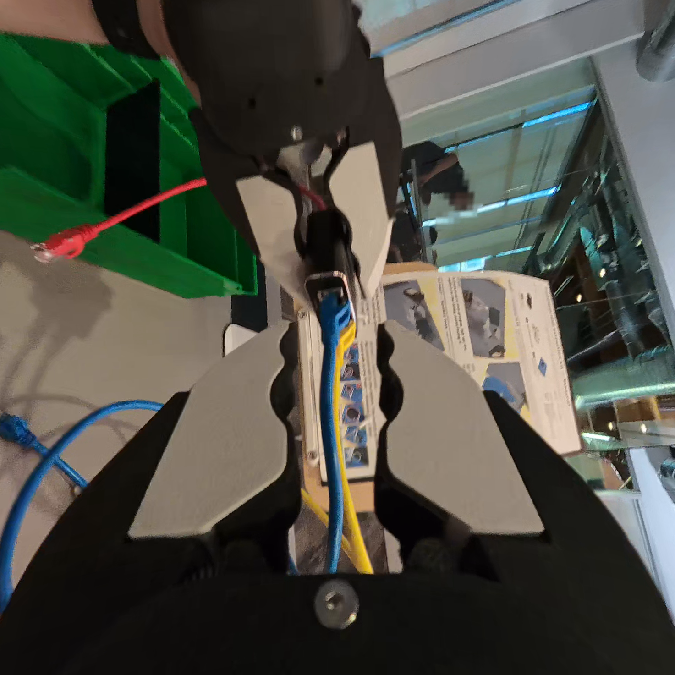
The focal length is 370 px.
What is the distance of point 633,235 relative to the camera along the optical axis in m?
3.186

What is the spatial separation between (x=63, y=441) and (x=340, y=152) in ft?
1.036

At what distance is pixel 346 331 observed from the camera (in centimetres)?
19.7

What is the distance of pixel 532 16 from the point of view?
9.320ft

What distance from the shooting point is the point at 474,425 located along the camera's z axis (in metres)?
0.083

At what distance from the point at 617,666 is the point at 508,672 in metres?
0.015

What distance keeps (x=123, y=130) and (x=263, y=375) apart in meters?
0.438

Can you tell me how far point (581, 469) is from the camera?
3654mm

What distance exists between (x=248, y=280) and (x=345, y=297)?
326 mm

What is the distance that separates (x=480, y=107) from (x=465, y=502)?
155.23 inches

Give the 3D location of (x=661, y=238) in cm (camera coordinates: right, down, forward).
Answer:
(214.4, -65.0, 243.5)

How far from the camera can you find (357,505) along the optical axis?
1.570ft

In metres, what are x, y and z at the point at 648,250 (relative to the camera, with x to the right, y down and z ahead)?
(2.125, -0.583, 2.510)

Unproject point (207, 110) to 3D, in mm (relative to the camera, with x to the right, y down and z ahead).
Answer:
(-55, -96, 160)

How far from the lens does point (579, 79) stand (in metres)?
3.008

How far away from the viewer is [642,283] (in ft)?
10.639

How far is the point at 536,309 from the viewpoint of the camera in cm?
60.4

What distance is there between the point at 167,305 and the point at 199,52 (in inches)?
16.26
